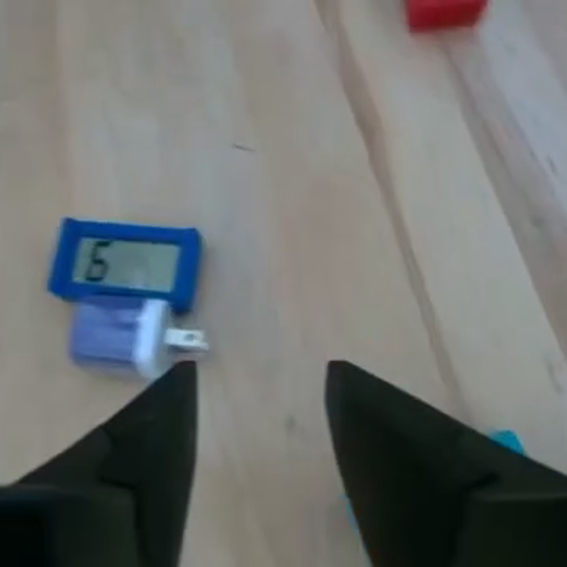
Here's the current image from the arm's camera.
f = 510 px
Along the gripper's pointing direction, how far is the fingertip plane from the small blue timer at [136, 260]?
Roughly 11.3 cm

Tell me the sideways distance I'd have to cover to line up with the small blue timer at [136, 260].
Left by 4.3 cm

